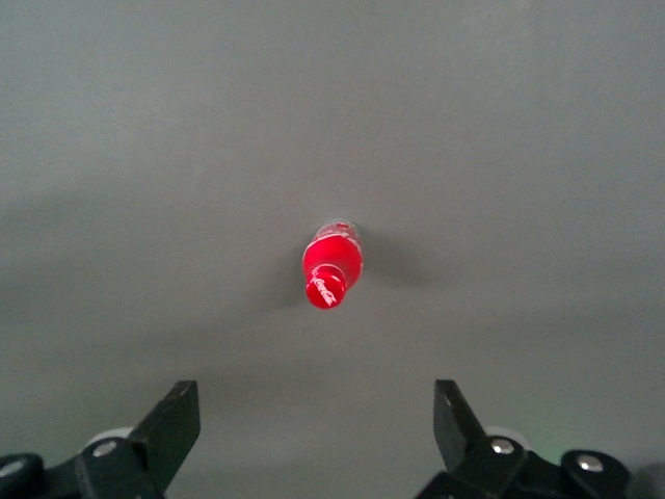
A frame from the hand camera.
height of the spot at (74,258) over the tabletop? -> Roughly 0.0 centimetres
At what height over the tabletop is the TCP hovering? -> Roughly 30.8 centimetres
